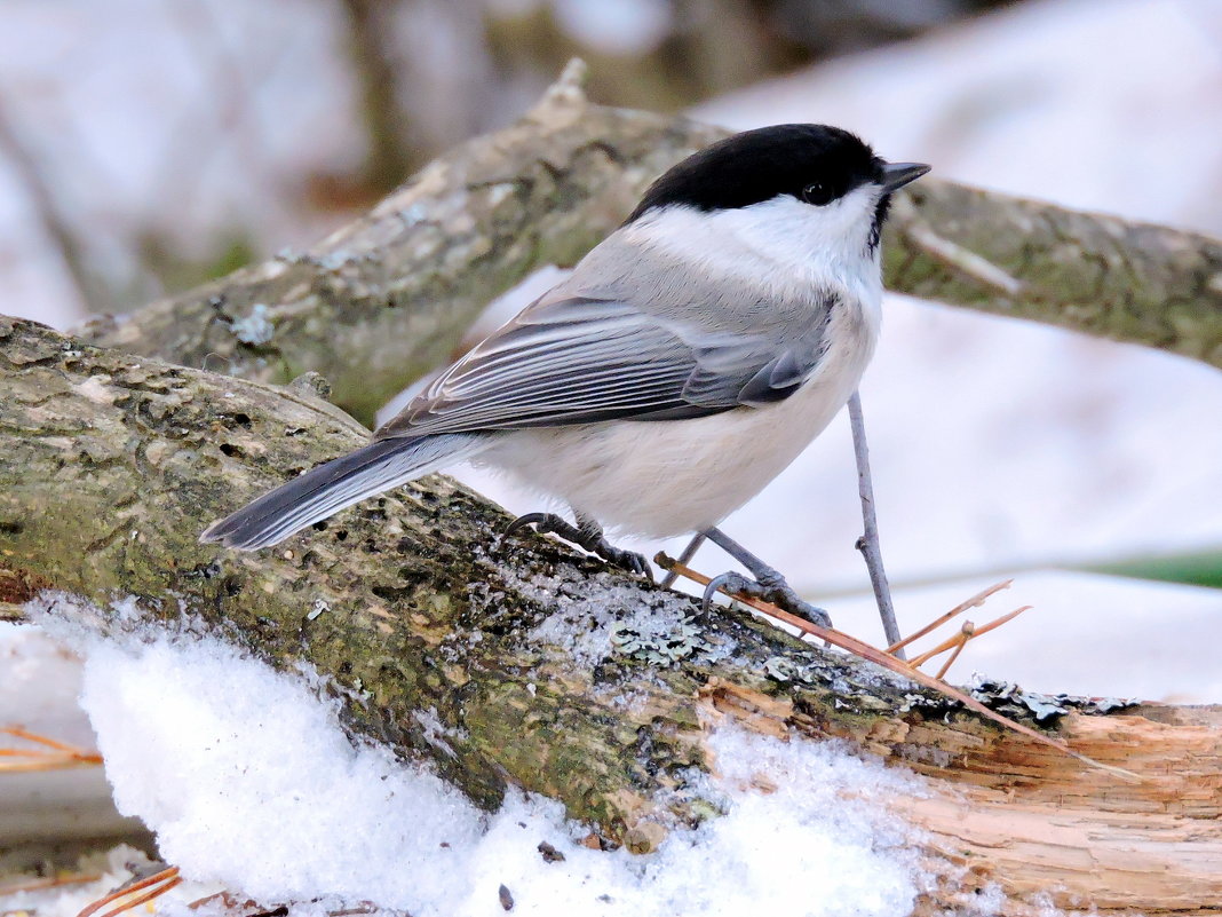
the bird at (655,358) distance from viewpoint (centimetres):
24.4
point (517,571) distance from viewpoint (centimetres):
22.2
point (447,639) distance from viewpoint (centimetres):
21.1
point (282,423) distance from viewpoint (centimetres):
23.5
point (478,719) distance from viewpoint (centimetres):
20.5
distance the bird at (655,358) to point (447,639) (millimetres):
54
